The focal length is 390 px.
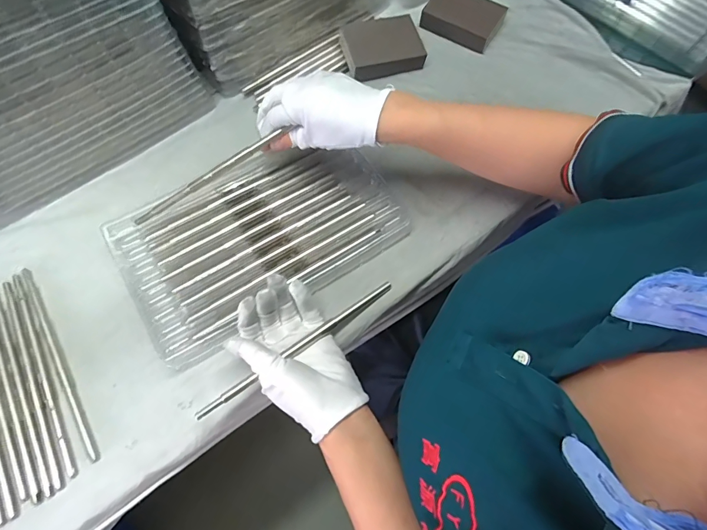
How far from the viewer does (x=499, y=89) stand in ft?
1.709

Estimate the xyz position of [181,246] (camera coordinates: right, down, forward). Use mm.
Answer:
(-181, -19, 414)

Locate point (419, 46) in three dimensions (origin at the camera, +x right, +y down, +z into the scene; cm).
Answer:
(8.4, -28.0, 50.4)

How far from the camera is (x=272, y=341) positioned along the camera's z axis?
371 millimetres

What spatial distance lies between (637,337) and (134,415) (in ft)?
1.290

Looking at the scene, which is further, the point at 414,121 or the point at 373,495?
the point at 414,121

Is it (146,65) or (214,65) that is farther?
(214,65)

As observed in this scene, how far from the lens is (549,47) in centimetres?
53.6

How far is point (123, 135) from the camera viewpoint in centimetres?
44.4

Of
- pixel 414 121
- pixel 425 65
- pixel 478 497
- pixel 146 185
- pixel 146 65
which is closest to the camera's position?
pixel 478 497

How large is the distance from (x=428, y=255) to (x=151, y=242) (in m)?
0.292

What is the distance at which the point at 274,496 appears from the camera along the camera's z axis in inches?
36.45

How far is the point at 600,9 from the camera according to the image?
1.815 ft

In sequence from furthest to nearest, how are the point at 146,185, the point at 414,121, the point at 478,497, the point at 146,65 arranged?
the point at 146,185 > the point at 146,65 > the point at 414,121 > the point at 478,497

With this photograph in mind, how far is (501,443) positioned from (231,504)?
898 mm

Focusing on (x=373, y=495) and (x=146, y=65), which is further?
(x=146, y=65)

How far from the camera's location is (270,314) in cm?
36.5

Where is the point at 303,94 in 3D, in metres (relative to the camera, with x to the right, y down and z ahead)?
(-0.048, -0.163, 0.378)

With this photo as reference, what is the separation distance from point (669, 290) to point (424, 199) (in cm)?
30.3

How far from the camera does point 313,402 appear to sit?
32.0cm

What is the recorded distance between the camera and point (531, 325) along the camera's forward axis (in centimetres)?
24.8

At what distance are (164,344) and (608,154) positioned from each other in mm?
414

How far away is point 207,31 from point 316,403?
399 mm
